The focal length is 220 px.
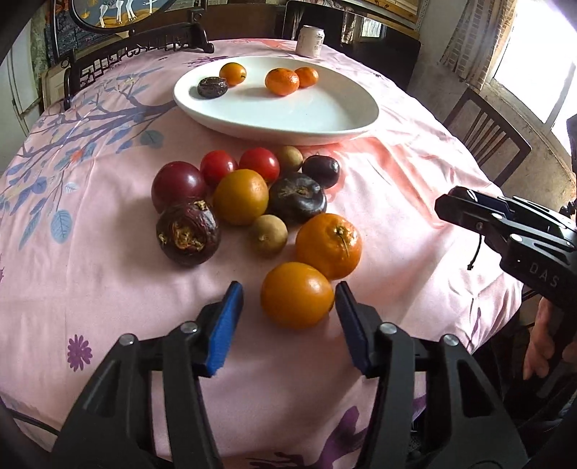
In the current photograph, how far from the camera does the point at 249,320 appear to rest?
4.52 inches

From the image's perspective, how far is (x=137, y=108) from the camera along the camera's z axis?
217 mm

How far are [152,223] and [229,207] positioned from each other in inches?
2.46

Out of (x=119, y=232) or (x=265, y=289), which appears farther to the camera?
(x=119, y=232)

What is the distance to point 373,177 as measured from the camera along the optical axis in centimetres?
20.3

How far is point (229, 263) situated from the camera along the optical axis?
0.133 metres

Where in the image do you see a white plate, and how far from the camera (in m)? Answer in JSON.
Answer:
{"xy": [289, 115], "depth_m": 0.229}

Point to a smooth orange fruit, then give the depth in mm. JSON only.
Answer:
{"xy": [296, 295], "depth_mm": 100}

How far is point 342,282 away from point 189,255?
84 millimetres

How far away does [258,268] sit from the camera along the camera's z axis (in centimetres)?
13.4

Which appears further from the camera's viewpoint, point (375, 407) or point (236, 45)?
point (236, 45)

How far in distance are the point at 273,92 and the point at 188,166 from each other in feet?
0.603

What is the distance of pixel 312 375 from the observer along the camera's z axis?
0.101 meters

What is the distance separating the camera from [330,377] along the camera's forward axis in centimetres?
10.1

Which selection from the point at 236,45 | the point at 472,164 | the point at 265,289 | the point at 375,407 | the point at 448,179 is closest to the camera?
the point at 375,407

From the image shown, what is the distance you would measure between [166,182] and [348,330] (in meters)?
0.132

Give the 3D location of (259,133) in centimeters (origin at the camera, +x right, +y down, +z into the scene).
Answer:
(-2.3, -7.6, 16.5)

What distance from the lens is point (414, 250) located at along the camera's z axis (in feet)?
0.530

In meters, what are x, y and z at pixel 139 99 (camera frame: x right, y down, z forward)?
(-0.221, -0.192, 0.231)

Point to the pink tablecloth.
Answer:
(90,281)
